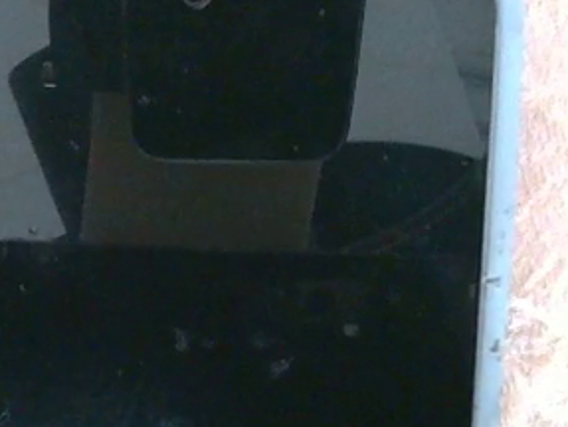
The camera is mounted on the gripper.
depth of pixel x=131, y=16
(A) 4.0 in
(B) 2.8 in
(B)
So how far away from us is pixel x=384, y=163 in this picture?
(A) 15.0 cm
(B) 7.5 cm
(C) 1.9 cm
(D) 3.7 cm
(B)
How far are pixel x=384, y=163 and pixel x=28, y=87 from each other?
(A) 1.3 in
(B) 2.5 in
(A)
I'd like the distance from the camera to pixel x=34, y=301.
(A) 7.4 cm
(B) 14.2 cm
(A)
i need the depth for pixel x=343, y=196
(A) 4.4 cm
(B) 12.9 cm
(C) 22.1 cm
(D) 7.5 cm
(D)
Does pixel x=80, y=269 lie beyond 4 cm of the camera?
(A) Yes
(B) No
(A)
